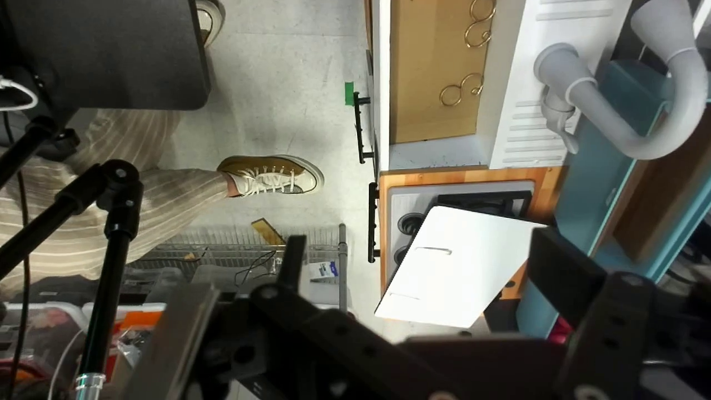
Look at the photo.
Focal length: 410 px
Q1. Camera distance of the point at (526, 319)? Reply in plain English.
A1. Roughly 77.5 cm from the viewpoint.

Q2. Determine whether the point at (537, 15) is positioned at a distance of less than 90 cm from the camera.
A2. Yes

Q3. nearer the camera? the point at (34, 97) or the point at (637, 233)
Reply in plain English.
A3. The point at (34, 97) is the nearer one.

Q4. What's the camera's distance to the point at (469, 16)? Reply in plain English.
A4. 56.7 cm from the camera.

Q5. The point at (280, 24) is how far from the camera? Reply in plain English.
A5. Estimated at 107.0 cm.

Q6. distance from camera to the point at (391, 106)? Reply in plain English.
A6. Its depth is about 63.7 cm.

